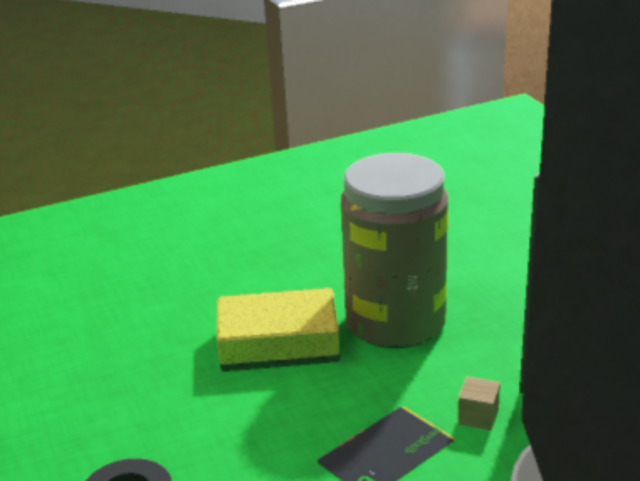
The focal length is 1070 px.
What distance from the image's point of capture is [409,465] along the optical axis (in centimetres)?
72.8

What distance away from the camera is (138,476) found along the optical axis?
710 mm

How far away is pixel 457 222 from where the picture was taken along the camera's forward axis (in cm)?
102.0

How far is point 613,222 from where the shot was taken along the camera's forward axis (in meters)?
0.383

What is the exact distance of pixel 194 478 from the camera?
0.729 metres

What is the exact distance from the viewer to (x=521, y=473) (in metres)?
0.668

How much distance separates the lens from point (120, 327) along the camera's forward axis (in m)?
0.895
